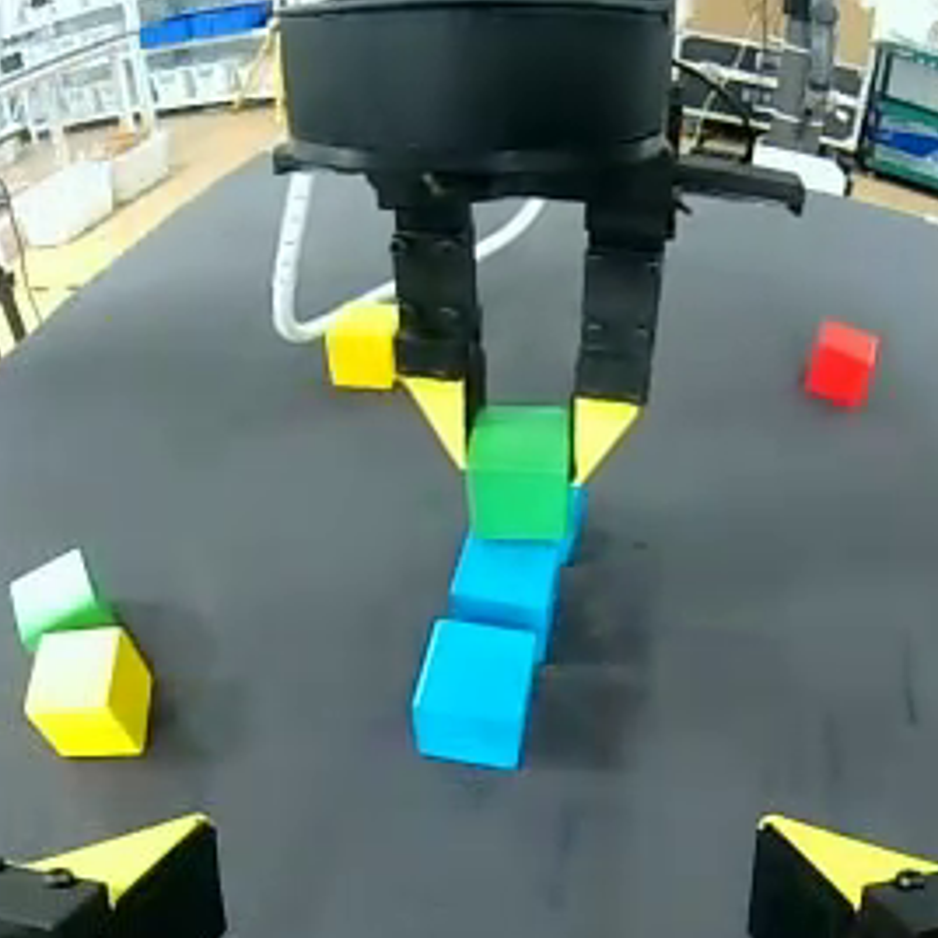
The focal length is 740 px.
Question: Would it be a mistake to describe the green cube at 516,446 as being to the right of the yellow cube at 89,698 in this photo?
Answer: no

Question: After a 180-degree roll of the camera about its lens axis, is the green cube at 516,446 pictured to the left or right of the yellow cube at 89,698?
Answer: left

Question: When handing tools across in bottom-to-top image order, which of the yellow cube at 89,698 or the green cube at 516,446 passes over last?
Answer: the green cube

